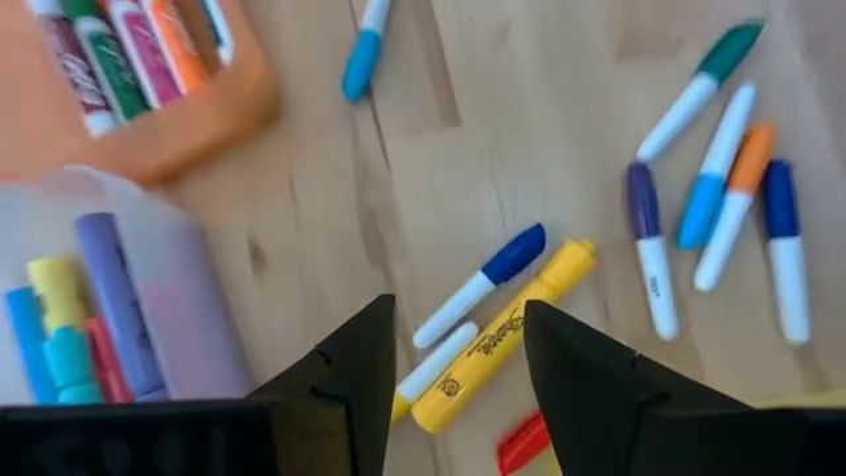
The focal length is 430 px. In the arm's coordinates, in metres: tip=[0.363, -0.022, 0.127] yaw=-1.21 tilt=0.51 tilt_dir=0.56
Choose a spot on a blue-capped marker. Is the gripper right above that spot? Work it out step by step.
Blue-capped marker: pixel (480, 283)
Spot straight below the gripper: (472, 312)
Gap right in the picture ≈ 0.004 m
Gap up in the picture ≈ 0.014 m
Picture right, in the arm's axes = (cos(yaw), sin(yaw)) = (cos(-1.21), sin(-1.21)) = (0.353, -0.936)
Picture up, in the arm's axes = (-sin(yaw), cos(yaw)) = (0.936, 0.353)
Move = gap right * picture right + gap up * picture up = 0.004 * (0.353, -0.936) + 0.014 * (0.936, 0.353) = (0.015, 0.001) m
New position = tip + move = (0.363, -0.022) + (0.015, 0.001) = (0.378, -0.021) m
Length of the move = sqrt(0.015^2 + 0.001^2) = 0.015 m
Lined up (within 0.02 m)? 0.015 < 0.02, so yes
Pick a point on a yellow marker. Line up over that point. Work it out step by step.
Yellow marker: pixel (509, 335)
Spot straight below the gripper: (472, 312)
Gap right in the picture ≈ 0.018 m
Gap up in the picture ≈ -0.011 m
Picture right, in the arm's axes = (cos(yaw), sin(yaw)) = (cos(-1.21), sin(-1.21)) = (0.353, -0.936)
Picture up, in the arm's axes = (-sin(yaw), cos(yaw)) = (0.936, 0.353)
Move = gap right * picture right + gap up * picture up = 0.018 * (0.353, -0.936) + (-0.011) * (0.936, 0.353) = (-0.004, -0.021) m
New position = tip + move = (0.363, -0.022) + (-0.004, -0.021) = (0.359, -0.043) m
Length of the move = sqrt((-0.004)^2 + (-0.021)^2) = 0.021 m
Lined up before the move (within 0.02 m)? 0.021 >= 0.02, so no
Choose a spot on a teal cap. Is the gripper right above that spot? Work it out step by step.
Teal cap: pixel (729, 53)
Spot straight below the gripper: (472, 312)
Gap right in the picture ≈ 0.131 m
Gap up in the picture ≈ 0.126 m
Picture right, in the arm's axes = (cos(yaw), sin(yaw)) = (cos(-1.21), sin(-1.21)) = (0.353, -0.936)
Picture up, in the arm's axes = (-sin(yaw), cos(yaw)) = (0.936, 0.353)
Move = gap right * picture right + gap up * picture up = 0.131 * (0.353, -0.936) + 0.126 * (0.936, 0.353) = (0.164, -0.078) m
New position = tip + move = (0.363, -0.022) + (0.164, -0.078) = (0.527, -0.100) m
Length of the move = sqrt(0.164^2 + (-0.078)^2) = 0.182 m
Lined up (within 0.02 m)? 0.182 >= 0.02, so no
